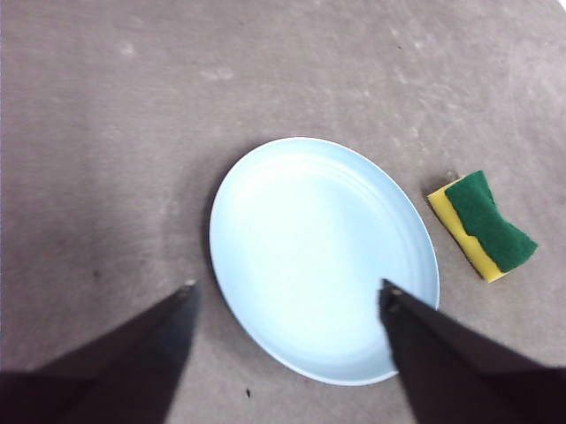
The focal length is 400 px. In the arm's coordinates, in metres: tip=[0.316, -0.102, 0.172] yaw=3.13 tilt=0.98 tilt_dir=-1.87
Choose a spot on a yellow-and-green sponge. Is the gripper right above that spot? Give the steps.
Yellow-and-green sponge: pixel (493, 245)
Going straight down, the gripper lands at: (193, 377)
Gap right in the image ≈ 0.278 m
Gap up in the image ≈ 0.139 m
Image right, in the arm's axes = (cos(yaw), sin(yaw)) = (cos(3.13), sin(3.13)) = (-1.000, 0.012)
Image up, in the arm's axes = (-sin(yaw), cos(yaw)) = (-0.012, -1.000)
Move = gap right · image right + gap up · image up = 0.278 · (-1.000, 0.012) + 0.139 · (-0.012, -1.000) = (-0.280, -0.136) m
Goal = tip + move = (0.316, -0.102) + (-0.280, -0.136) = (0.036, -0.238) m
Length of the move = √((-0.280)² + (-0.136)²) = 0.311 m
Lined up (within 0.02 m)? 0.311 ≥ 0.02, so no
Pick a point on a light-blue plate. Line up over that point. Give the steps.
Light-blue plate: pixel (311, 224)
Going straight down, the gripper lands at: (193, 377)
Gap right in the image ≈ 0.085 m
Gap up in the image ≈ 0.129 m
Image right, in the arm's axes = (cos(yaw), sin(yaw)) = (cos(3.13), sin(3.13)) = (-1.000, 0.012)
Image up, in the arm's axes = (-sin(yaw), cos(yaw)) = (-0.012, -1.000)
Move = gap right · image right + gap up · image up = 0.085 · (-1.000, 0.012) + 0.129 · (-0.012, -1.000) = (-0.087, -0.128) m
Goal = tip + move = (0.316, -0.102) + (-0.087, -0.128) = (0.229, -0.230) m
Length of the move = √((-0.087)² + (-0.128)²) = 0.155 m
Lined up already (within 0.02 m)? 0.155 ≥ 0.02, so no
